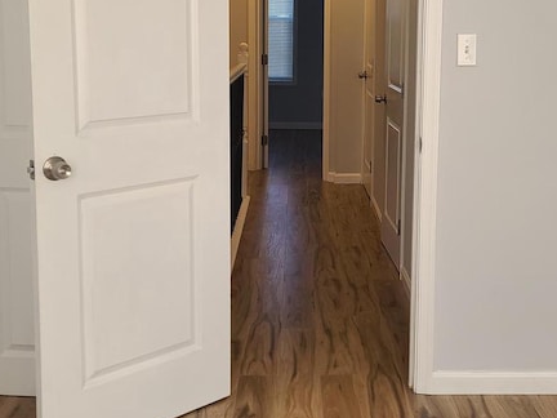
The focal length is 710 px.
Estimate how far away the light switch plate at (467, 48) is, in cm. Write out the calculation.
Edge pixels: (467, 33), (466, 67)
True span ≈ 12.0 cm
Apparent span = √((467 - 466)² + (67 - 33)²) = 34 px
Distance from the camera = focal length × true span / apparent span = 710 × 12.0 / 34 = 250.6 cm
